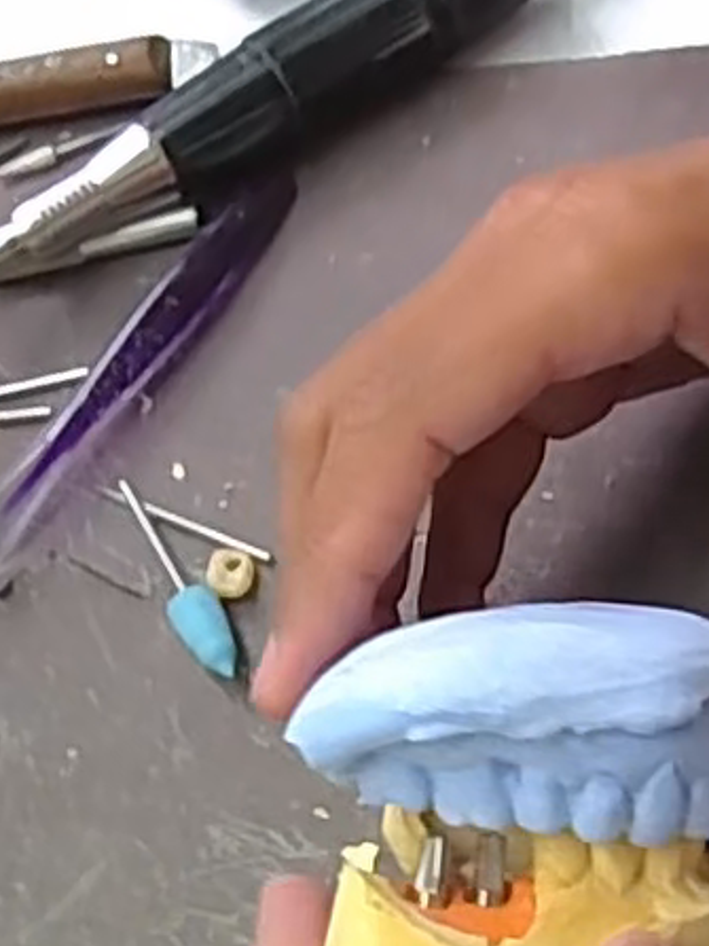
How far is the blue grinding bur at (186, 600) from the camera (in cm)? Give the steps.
Endpoints: (118, 481), (237, 679)
Actual size ≈ 4.6 cm
Size in pixels = √((237 − 118)² + (679 − 481)²) = 231 px
Focal length ≈ 1320 px
Depth = focal length × actual size ÷ size in pixels = 1320 × 4.6 ÷ 231 = 26.3 cm
